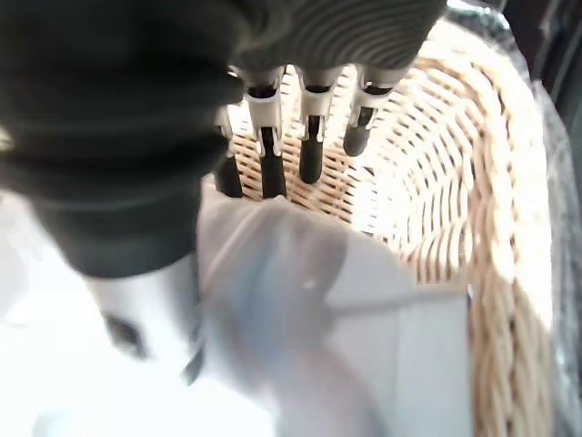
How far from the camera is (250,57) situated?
0.248ft

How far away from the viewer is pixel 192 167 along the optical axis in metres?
0.058

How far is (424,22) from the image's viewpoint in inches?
2.95

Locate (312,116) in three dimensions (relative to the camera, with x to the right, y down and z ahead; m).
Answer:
(0.017, -0.057, 0.143)

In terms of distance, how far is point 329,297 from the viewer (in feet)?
0.409

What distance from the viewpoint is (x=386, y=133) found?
0.648ft

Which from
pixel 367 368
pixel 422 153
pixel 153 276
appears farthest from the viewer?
pixel 422 153

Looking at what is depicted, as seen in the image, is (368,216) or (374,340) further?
(368,216)

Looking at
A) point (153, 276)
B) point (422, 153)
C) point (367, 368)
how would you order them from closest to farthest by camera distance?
point (153, 276) → point (367, 368) → point (422, 153)

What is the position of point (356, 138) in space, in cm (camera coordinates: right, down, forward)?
(4.1, -4.8, 14.7)

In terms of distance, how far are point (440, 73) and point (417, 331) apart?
13.9 cm

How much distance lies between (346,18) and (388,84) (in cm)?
4.5

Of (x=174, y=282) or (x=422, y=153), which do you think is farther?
(x=422, y=153)

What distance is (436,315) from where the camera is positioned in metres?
0.117

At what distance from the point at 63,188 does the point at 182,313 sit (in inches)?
1.77

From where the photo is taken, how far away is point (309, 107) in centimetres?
13.6

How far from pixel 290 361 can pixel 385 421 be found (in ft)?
0.130

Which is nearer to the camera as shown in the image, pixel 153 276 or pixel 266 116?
pixel 153 276

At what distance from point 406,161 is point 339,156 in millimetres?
45

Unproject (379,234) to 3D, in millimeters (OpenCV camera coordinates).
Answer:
(70, 1, 196)

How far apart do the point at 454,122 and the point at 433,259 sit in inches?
3.16

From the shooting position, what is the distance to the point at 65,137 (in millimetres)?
45

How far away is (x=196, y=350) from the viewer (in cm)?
10.2
